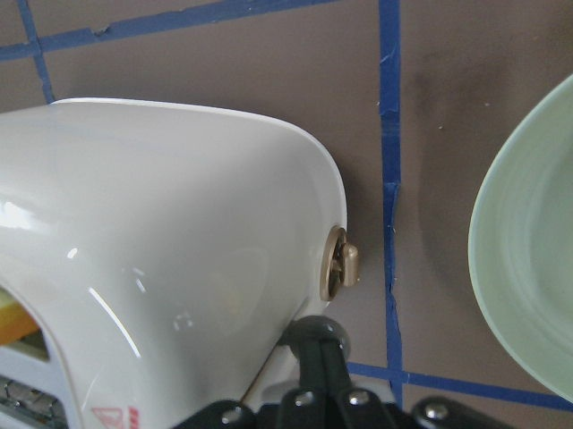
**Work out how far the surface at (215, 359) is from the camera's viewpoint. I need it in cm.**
12.6 centimetres.

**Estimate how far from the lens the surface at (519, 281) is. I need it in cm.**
21.8 centimetres.

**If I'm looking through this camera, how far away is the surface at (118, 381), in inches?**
4.6 inches.

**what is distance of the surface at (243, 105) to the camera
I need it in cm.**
24.9 centimetres.

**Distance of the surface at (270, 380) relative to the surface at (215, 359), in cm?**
3.6 centimetres.

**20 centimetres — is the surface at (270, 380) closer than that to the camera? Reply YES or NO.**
YES.

